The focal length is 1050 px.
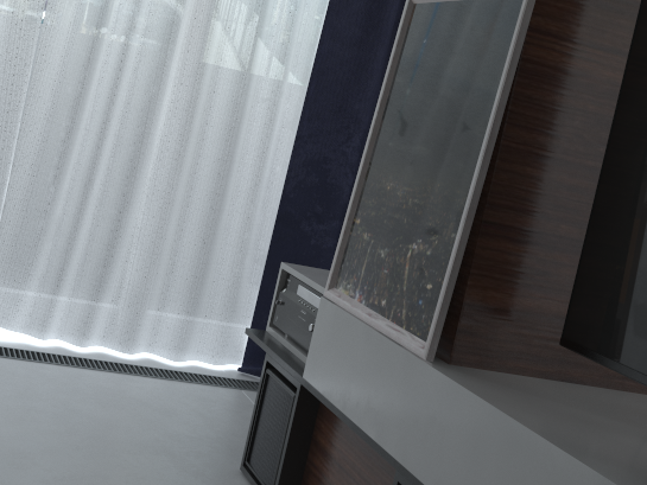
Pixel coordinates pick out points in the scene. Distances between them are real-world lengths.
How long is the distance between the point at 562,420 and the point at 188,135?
197 cm

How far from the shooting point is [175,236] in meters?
3.47

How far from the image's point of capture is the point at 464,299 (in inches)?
75.3

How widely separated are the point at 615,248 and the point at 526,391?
0.95 ft

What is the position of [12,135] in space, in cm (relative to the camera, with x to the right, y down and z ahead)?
(-96, -33, 318)

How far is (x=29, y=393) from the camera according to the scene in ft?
9.27

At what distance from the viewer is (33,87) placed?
3179mm

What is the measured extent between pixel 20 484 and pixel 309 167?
64.9 inches

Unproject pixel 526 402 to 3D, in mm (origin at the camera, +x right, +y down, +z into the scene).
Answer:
(329, 259, 1762)

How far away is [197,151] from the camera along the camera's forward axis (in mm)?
3450

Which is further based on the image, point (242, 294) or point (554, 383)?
point (242, 294)

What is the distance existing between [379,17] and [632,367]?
2.06 meters

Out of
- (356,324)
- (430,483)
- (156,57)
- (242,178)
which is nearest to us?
(430,483)

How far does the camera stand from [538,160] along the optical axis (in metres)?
1.92

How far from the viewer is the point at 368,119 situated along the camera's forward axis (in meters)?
3.57

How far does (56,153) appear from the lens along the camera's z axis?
10.6 feet

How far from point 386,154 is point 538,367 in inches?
21.6

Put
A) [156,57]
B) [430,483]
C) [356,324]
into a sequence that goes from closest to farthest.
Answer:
[430,483] → [356,324] → [156,57]

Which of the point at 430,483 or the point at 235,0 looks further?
the point at 235,0

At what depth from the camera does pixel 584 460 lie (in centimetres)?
148

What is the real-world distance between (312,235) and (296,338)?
1.01 m

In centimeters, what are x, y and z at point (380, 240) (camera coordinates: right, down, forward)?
(12, -1, 218)

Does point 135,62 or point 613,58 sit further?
point 135,62
